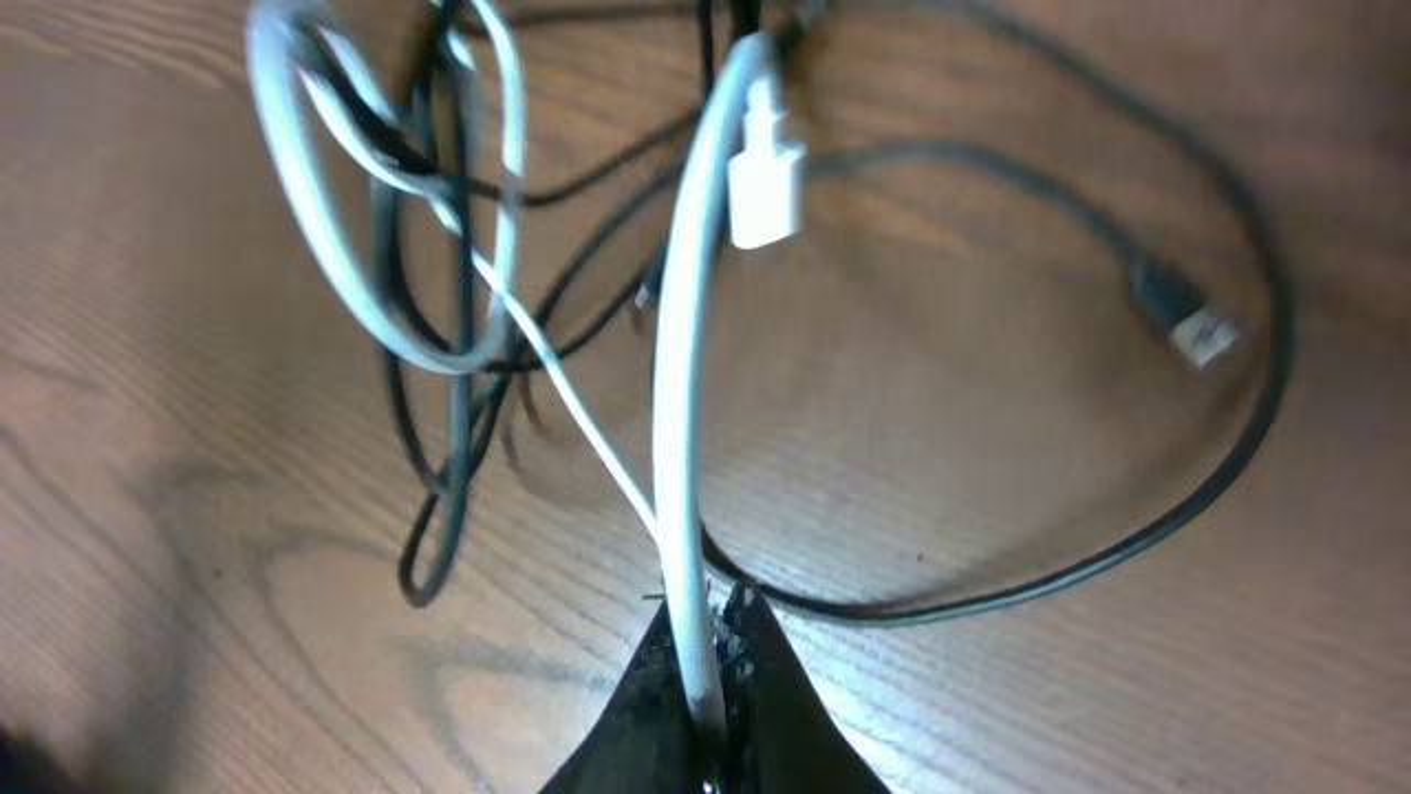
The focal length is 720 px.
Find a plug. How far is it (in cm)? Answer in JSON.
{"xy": [1198, 329], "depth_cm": 20.5}
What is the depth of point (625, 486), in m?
0.27
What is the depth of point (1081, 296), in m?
0.22
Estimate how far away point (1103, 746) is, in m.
0.20
